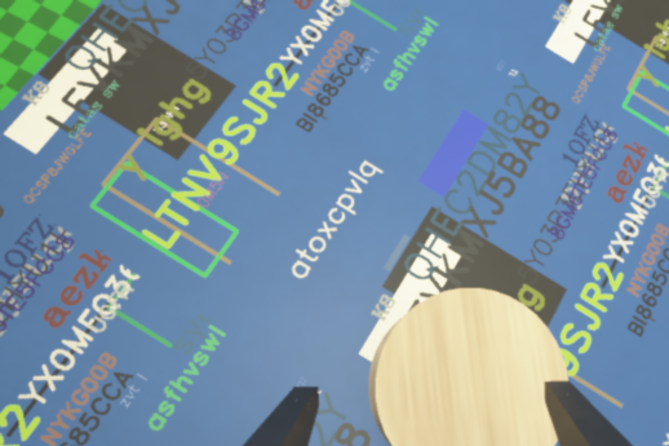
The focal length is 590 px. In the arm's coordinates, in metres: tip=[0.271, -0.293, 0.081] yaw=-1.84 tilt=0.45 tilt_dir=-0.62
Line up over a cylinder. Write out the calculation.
Cylinder: pixel (466, 382)
Spot straight below the gripper: (425, 391)
Gap right in the picture ≈ 0.013 m
Gap up in the picture ≈ 0.002 m
Picture right, in the arm's axes = (cos(yaw), sin(yaw)) = (cos(-1.84), sin(-1.84)) = (-0.266, -0.964)
Picture up, in the arm's axes = (-sin(yaw), cos(yaw)) = (0.964, -0.266)
Move = gap right * picture right + gap up * picture up = 0.013 * (-0.266, -0.964) + 0.002 * (0.964, -0.266) = (-0.002, -0.013) m
Target = tip + move = (0.271, -0.293) + (-0.002, -0.013) = (0.269, -0.306) m
Length of the move = sqrt((-0.002)^2 + (-0.013)^2) = 0.013 m
Lined up before the move (within 0.02 m)? 0.013 < 0.02, so yes
